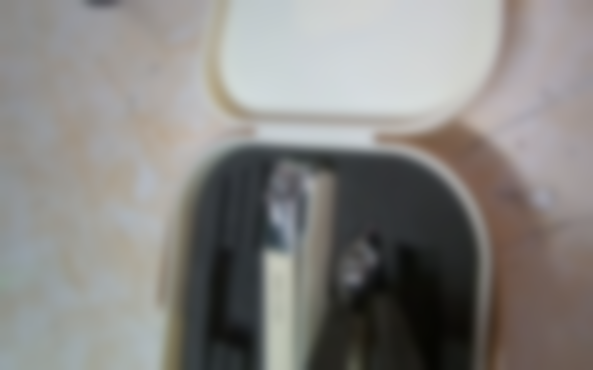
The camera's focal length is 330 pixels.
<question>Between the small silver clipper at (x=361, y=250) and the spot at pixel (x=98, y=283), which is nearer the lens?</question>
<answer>small silver clipper at (x=361, y=250)</answer>
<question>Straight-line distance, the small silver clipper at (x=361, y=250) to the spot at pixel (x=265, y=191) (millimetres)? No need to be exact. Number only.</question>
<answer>39</answer>
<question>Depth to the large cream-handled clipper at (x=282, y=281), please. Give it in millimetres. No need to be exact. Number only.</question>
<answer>107</answer>
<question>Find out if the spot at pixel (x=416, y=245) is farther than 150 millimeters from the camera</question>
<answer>no</answer>
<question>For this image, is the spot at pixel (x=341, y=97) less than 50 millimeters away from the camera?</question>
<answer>no</answer>
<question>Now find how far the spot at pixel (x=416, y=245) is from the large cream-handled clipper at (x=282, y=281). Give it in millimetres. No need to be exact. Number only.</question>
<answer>42</answer>
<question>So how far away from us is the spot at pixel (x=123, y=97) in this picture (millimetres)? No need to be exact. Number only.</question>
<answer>177</answer>
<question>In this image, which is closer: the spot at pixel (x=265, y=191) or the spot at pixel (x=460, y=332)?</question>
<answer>spot at pixel (x=460, y=332)</answer>
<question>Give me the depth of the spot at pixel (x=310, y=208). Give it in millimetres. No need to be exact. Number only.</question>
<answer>103</answer>
